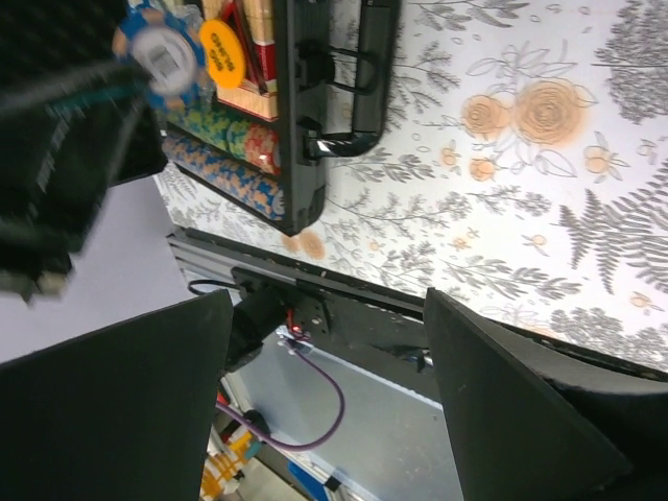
depth of the surface at column 295, row 425
Answer in millimetres. approx. 825mm
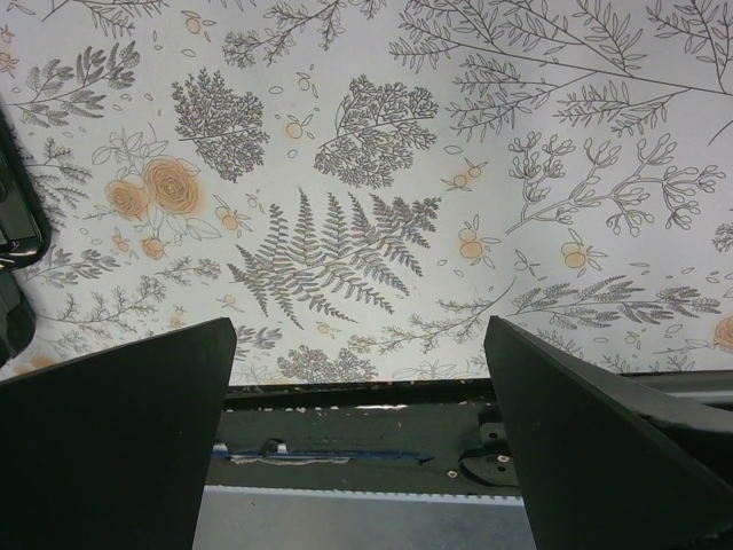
depth of the surface at column 486, row 159
Answer in millimetres. approx. 234mm
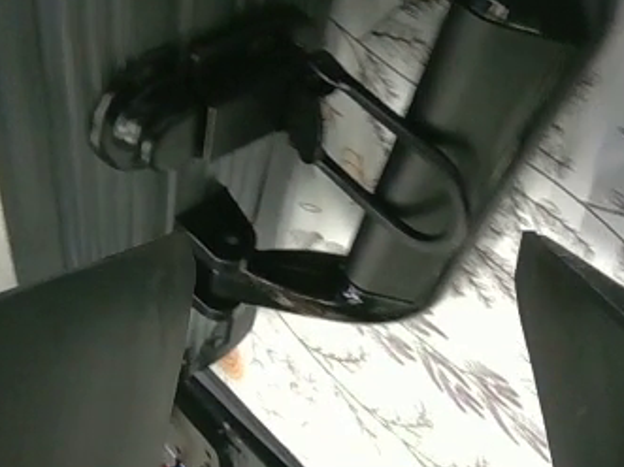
depth of the surface at column 453, row 200
Answer in millimetres. approx. 149mm
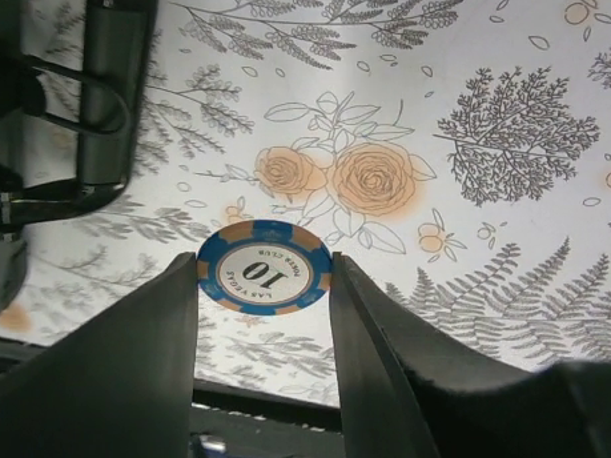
depth of the surface at column 203, row 37
Answer in millimetres. approx. 213mm
